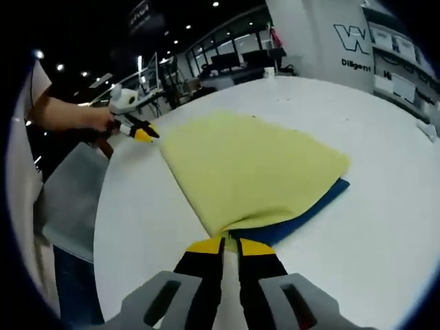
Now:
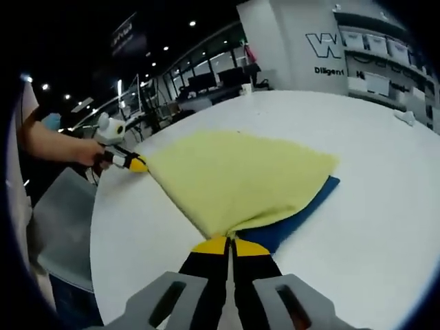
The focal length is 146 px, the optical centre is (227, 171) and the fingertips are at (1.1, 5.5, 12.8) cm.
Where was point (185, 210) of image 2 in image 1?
[190, 198]
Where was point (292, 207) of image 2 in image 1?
[292, 211]
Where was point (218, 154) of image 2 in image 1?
[230, 138]
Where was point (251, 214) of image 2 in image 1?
[252, 211]
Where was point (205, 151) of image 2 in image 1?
[217, 133]
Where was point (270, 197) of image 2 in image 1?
[274, 195]
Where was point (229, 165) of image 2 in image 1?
[238, 151]
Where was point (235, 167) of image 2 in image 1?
[243, 154]
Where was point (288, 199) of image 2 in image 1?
[292, 199]
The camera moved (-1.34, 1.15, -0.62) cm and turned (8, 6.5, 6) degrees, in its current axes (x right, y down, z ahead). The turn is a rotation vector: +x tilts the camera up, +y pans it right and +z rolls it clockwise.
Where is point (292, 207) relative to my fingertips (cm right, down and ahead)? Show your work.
In image 1: (292, 211)
Lens distortion: too large to triangulate
Estimated depth ≈ 13.7 cm
Right of the camera ≈ 6.7 cm
Down from the camera ≈ 3.7 cm
Offset = (right, down, depth) - fingertips = (6.7, 3.7, 13.7) - (1.1, 5.5, 12.8) = (5.6, -1.8, 0.9) cm
Between the fingers? no
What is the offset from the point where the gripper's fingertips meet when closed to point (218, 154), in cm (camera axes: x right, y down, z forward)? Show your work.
In image 1: (230, 138)
Lens distortion: small
With the camera's turn undone = (230, 138) rotated by (-8, -6.5, -6) degrees = (211, 160)
Disparity in x = 211 - 218 = -7 px, too small to triangulate
Estimated depth ≈ 28.2 cm
Right of the camera = (x - centre x) * depth / focal length = (218 - 227) * 28.2 / 146 = -1.7 cm
Down from the camera = (y - centre y) * depth / focal length = (154 - 171) * 28.2 / 146 = -3.3 cm
Offset = (right, down, depth) - fingertips = (-1.7, -3.3, 28.2) - (1.1, 5.5, 12.8) = (-2.8, -8.8, 15.4) cm
Between the fingers? no
